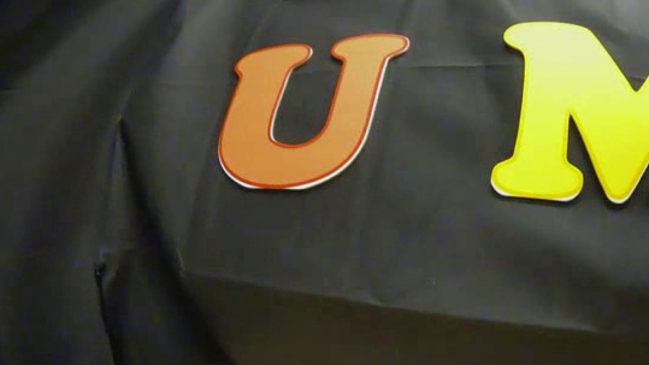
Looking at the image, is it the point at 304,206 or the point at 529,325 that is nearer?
the point at 529,325

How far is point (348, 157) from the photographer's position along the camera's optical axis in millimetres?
505

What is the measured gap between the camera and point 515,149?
413 millimetres

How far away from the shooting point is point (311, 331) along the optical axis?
464 mm

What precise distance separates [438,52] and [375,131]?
162 millimetres

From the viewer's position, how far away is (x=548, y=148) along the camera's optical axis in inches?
15.60

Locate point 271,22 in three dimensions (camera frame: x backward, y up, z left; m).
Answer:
(-0.651, 0.333, 0.124)

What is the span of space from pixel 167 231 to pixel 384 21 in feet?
1.591

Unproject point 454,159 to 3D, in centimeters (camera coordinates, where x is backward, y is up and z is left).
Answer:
(-44.6, 3.4, -15.2)

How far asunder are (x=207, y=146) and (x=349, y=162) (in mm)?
250

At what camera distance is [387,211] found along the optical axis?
459 mm

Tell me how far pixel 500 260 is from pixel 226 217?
379 mm

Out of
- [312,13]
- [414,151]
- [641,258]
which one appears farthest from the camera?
[312,13]

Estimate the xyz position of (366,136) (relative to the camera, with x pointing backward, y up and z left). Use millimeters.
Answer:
(-506, 68, -52)

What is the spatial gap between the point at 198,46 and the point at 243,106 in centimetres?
22.8

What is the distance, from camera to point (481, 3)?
51.0 centimetres

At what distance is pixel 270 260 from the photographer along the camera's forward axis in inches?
19.85

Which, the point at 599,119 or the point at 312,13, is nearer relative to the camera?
the point at 599,119

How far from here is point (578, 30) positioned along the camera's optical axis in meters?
0.420

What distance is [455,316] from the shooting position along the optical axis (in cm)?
38.4

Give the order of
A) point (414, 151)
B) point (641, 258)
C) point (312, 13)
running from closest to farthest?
point (641, 258), point (414, 151), point (312, 13)

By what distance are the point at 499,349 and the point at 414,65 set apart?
439 mm

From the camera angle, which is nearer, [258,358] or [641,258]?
[641,258]
